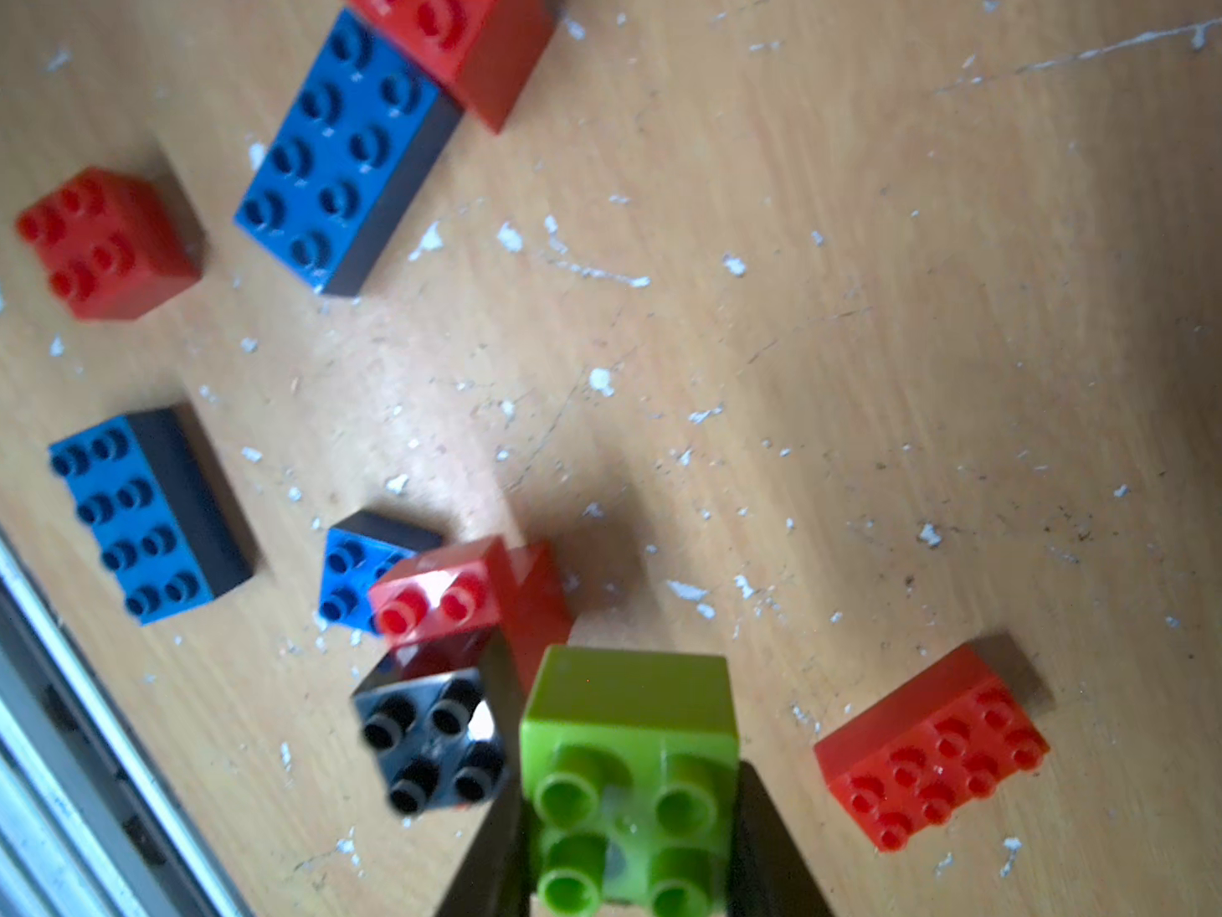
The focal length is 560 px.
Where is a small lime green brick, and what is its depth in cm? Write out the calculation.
Pixel: (628, 726)
Edges: (522, 780), (735, 796)
Span in pixels = √((735 - 522)² + (796 - 780)²) = 214 px
True span ≈ 3.1 cm
Distance from the camera = focal length · true span / span in pixels = 560 · 3.1 / 214 = 8.1 cm
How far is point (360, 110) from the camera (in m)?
0.150
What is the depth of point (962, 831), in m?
0.206
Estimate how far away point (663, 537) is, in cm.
19.0
